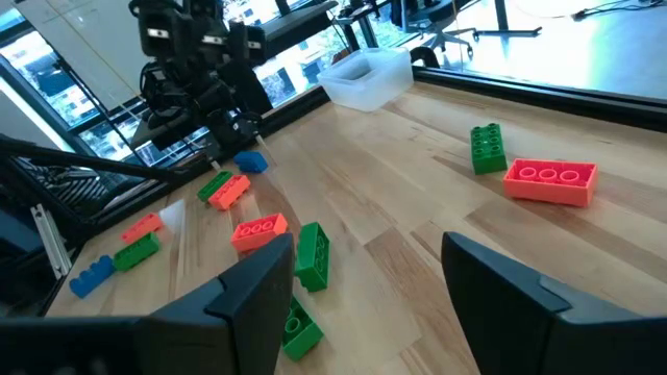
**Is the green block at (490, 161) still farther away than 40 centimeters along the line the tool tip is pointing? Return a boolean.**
false

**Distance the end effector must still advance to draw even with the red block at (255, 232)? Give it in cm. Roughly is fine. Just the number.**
26

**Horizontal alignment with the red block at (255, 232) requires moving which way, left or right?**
left

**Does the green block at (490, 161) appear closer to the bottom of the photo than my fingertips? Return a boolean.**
false

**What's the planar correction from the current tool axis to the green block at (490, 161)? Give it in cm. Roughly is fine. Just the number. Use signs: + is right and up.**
14, -4

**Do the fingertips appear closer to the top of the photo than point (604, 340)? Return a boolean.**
true

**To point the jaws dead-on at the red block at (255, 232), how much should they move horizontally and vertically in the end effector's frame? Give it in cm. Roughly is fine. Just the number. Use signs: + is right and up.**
-11, -13

